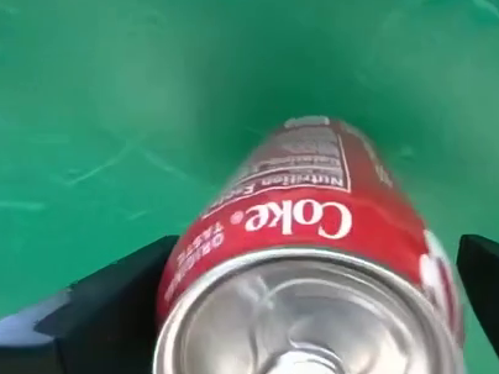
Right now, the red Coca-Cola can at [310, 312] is 3.7 centimetres from the gripper tips.
